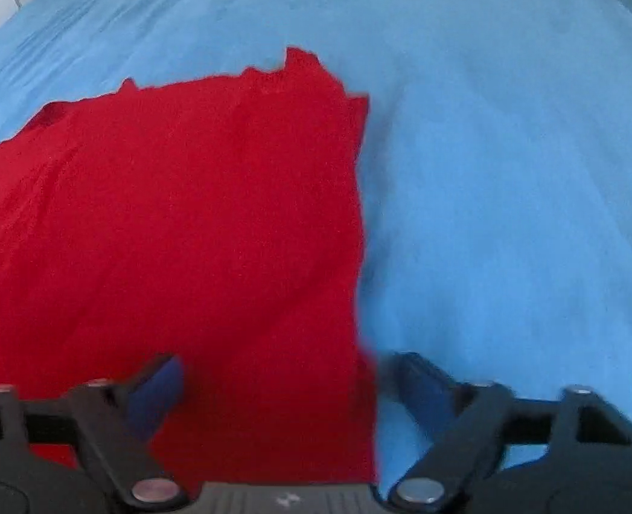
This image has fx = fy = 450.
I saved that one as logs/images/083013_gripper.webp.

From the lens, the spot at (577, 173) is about 15.7 centimeters away.
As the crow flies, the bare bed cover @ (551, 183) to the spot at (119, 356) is 17.8 centimeters.
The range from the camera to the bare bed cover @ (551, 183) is 15.7 centimeters.
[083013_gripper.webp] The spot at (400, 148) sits 18.9 centimeters from the camera.
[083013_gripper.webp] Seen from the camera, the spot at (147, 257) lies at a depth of 17.4 centimeters.
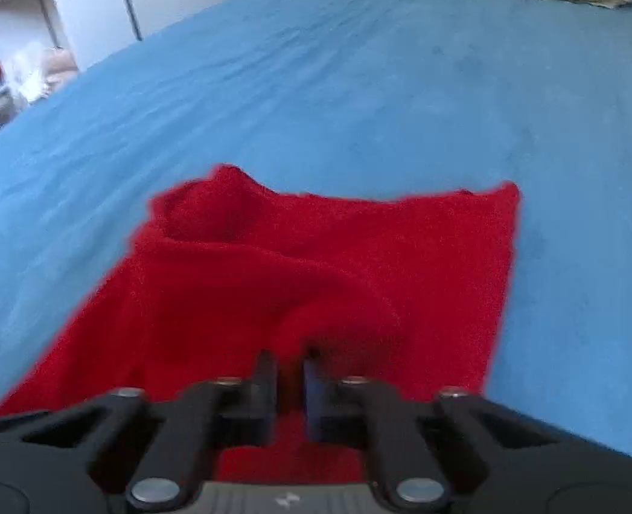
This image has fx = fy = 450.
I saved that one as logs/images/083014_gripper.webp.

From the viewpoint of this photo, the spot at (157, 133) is 46.0 centimeters away.
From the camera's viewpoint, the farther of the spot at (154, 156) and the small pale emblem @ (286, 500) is the spot at (154, 156).
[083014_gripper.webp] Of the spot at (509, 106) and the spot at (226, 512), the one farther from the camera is the spot at (509, 106).
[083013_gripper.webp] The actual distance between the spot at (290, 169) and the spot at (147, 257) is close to 6.9 centimeters.
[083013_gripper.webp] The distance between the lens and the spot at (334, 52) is 25.2 centimeters.
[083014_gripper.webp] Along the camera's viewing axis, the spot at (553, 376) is 18.6 centimeters out.
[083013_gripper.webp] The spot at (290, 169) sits 18.5 centimeters from the camera.
